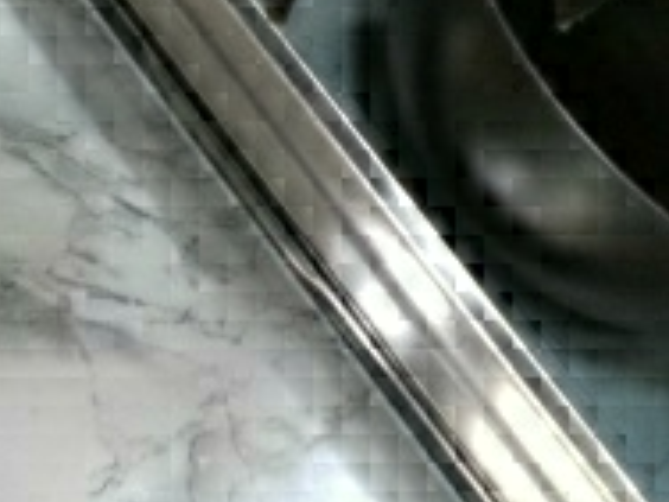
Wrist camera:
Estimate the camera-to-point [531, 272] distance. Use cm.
About 29.5 cm
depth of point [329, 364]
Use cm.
About 30.8 cm
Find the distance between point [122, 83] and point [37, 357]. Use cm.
About 9.2 cm
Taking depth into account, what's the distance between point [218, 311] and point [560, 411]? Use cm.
About 9.1 cm
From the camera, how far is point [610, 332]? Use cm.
About 33.2 cm
